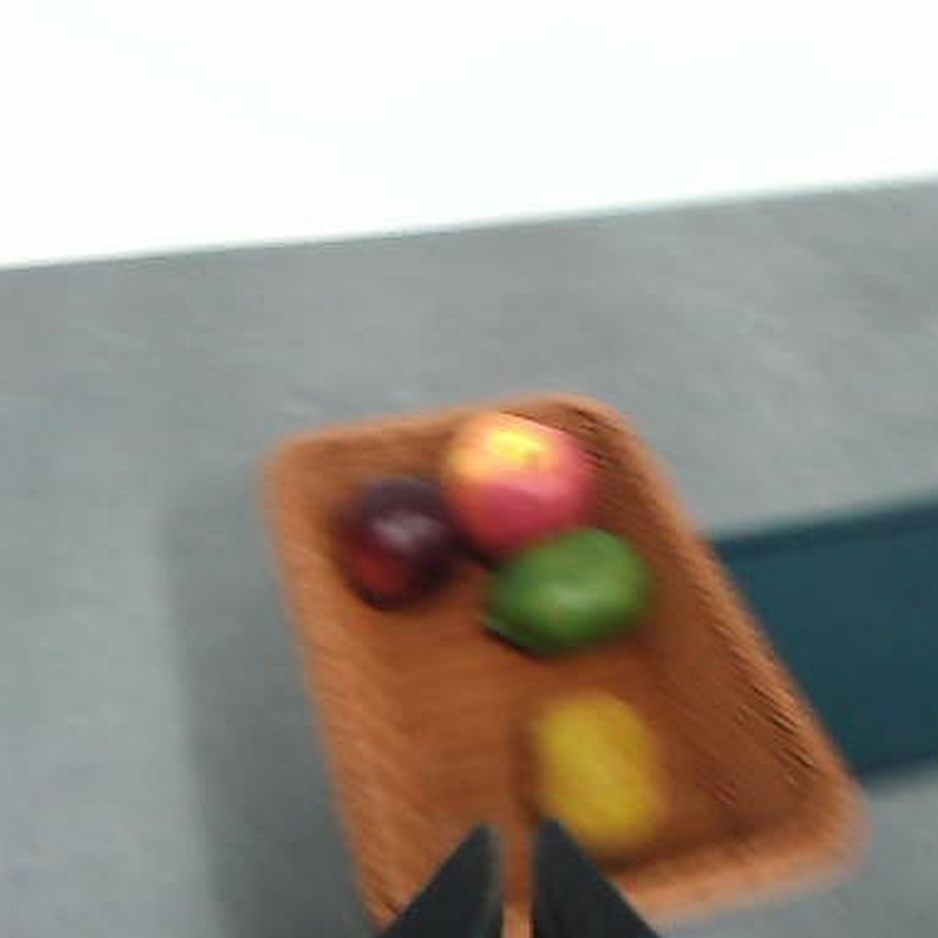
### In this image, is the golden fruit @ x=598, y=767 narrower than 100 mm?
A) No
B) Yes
B) Yes

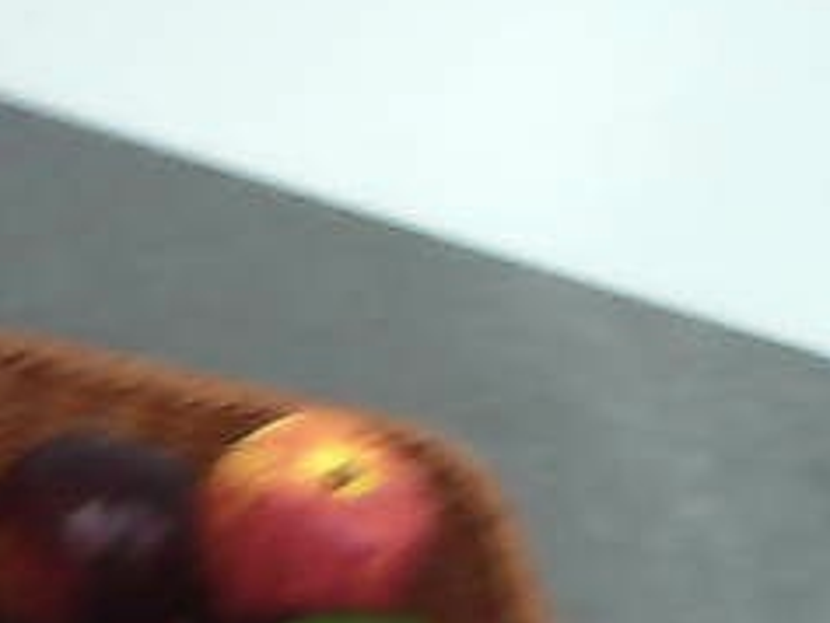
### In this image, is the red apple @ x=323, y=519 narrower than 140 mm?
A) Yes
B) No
A) Yes

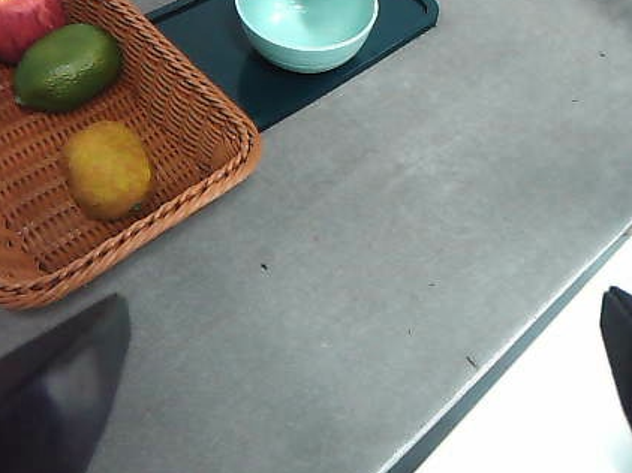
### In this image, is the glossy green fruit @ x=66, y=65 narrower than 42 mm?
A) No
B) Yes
A) No

